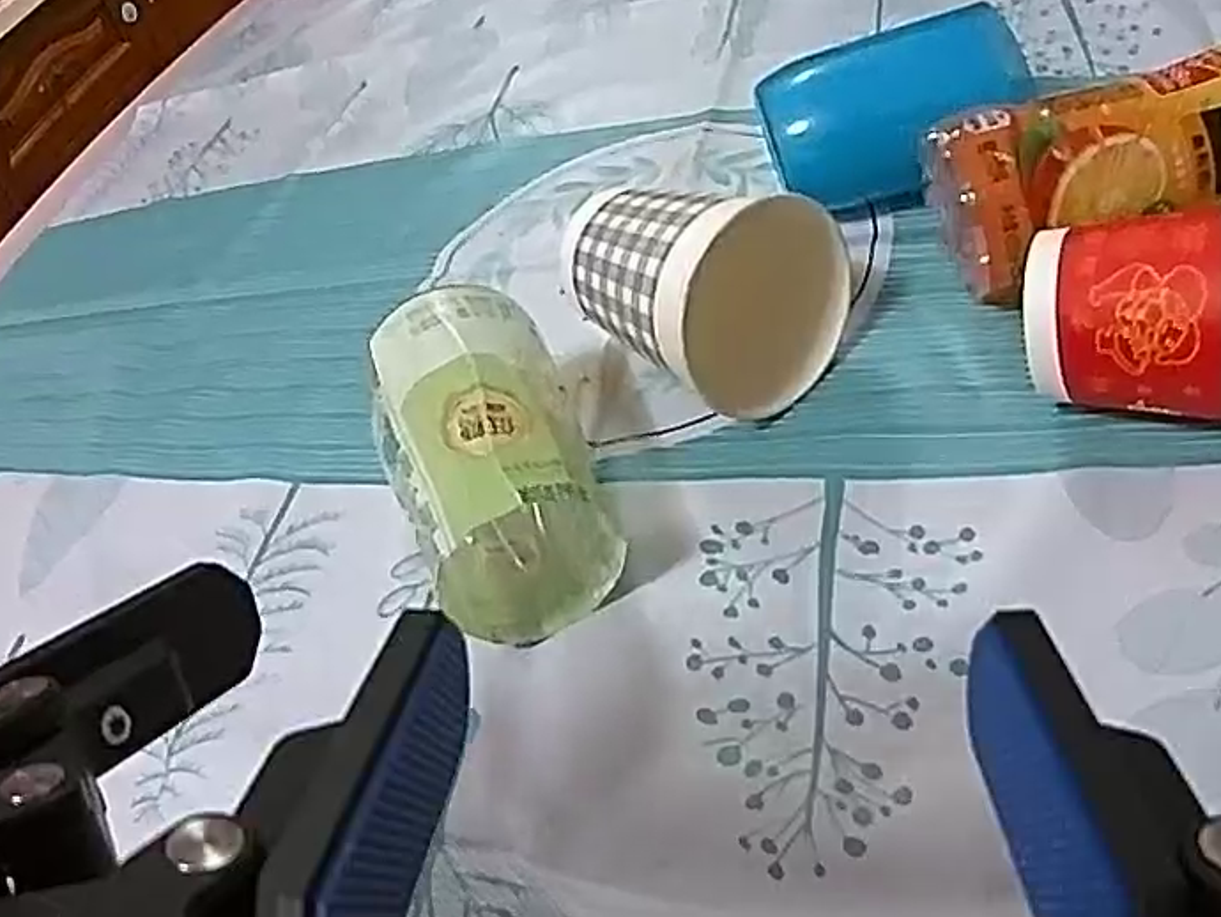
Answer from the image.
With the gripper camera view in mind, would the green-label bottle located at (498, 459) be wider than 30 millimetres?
yes
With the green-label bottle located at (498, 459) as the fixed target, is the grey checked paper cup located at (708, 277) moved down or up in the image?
down
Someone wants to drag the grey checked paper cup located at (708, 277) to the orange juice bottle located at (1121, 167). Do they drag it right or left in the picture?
right
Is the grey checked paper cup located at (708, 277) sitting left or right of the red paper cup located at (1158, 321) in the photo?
left
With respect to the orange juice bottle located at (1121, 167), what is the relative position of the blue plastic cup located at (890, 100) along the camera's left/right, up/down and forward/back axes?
left 67 millimetres, up 34 millimetres, forward 61 millimetres
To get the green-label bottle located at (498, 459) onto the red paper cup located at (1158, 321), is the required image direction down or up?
up
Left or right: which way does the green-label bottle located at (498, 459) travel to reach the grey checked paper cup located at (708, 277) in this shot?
right
